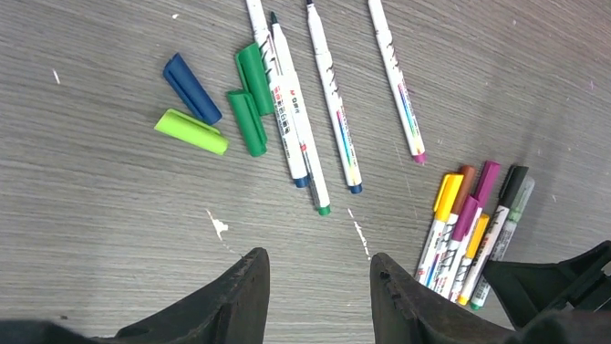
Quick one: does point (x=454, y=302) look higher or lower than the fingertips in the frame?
Lower.
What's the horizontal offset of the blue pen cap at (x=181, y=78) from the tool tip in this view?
Left 7.7 cm.
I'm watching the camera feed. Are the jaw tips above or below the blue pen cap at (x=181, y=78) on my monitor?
Below.
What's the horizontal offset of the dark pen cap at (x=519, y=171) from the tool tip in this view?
Right 17.8 cm.
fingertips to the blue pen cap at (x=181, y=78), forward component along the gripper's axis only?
11.2 cm.
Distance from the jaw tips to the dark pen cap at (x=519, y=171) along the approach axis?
17.2 cm.
